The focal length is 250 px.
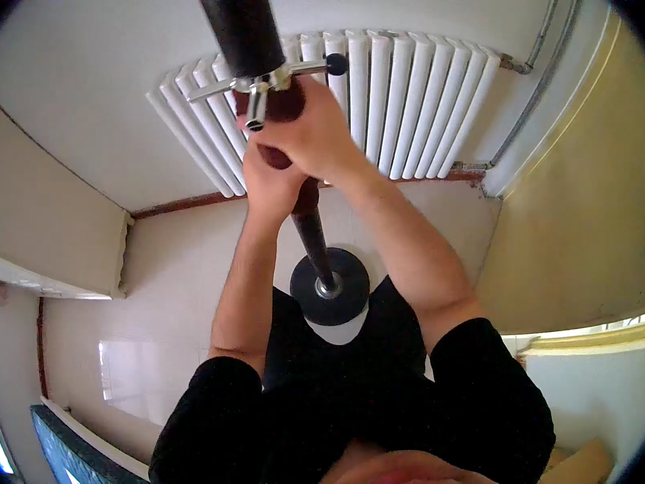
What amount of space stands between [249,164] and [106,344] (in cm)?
306.8

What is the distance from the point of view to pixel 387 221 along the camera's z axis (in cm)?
26.0

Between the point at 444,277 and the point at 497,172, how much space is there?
3.601 feet

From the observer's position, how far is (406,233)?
0.27m

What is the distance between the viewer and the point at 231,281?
1.104 feet

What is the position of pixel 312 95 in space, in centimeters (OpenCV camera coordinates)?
(-0.8, -13.4, 20.1)

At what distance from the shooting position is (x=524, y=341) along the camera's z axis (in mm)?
871

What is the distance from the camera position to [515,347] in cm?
86.3

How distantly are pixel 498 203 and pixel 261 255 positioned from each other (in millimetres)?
1333

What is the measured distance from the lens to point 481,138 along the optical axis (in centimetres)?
95.4

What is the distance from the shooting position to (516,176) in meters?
0.92

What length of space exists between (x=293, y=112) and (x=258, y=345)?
326mm

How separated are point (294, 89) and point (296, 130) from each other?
0.04m

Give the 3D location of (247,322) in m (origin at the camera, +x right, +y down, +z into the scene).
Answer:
(-0.110, 0.118, 0.343)

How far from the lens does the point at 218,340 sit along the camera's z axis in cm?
34.7

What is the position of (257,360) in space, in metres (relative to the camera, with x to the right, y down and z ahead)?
(-0.103, 0.189, 0.359)

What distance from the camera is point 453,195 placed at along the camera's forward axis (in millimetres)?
1161
